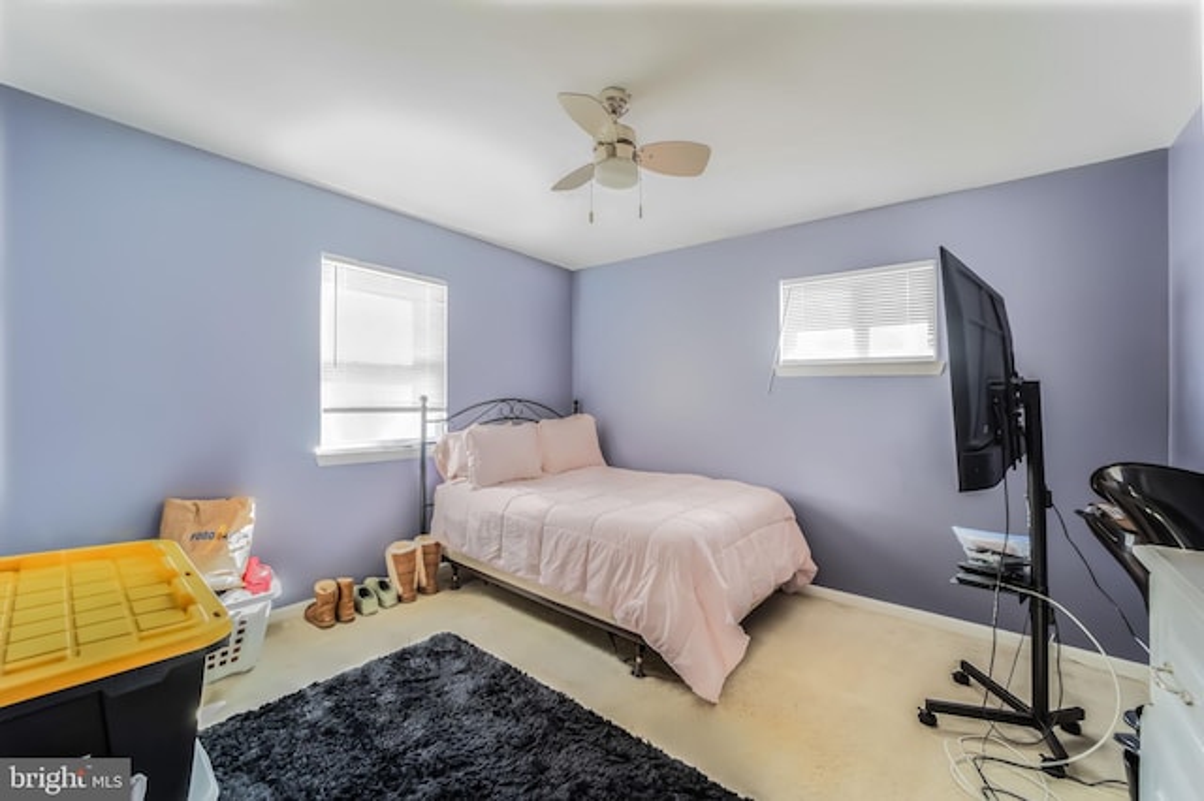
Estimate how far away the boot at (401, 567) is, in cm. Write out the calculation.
Edges: (401, 540), (401, 603)
Real span: about 39.1 cm
Apparent span = 603 - 540 = 63 px
Focal length: about 470 px
Distance from the camera = focal length * real span / apparent span = 470 * 39.1 / 63 = 291.7 cm
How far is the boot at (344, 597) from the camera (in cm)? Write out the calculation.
Edges: (345, 577), (346, 623)
Real span: about 26.3 cm
Apparent span = sqrt((346 - 345)^2 + (623 - 577)^2) = 46 px
Distance from the camera = focal length * real span / apparent span = 470 * 26.3 / 46 = 268.7 cm
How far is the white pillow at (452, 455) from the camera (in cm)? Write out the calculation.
Edges: (450, 432), (451, 480)
Real span: about 34.4 cm
Apparent span = sqrt((451 - 450)^2 + (480 - 432)^2) = 48 px
Distance from the camera = focal length * real span / apparent span = 470 * 34.4 / 48 = 336.8 cm
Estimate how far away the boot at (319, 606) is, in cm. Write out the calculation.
Edges: (325, 579), (321, 628)
Real span: about 27.7 cm
Apparent span = sqrt((325 - 321)^2 + (628 - 579)^2) = 49 px
Distance from the camera = focal length * real span / apparent span = 470 * 27.7 / 49 = 265.7 cm
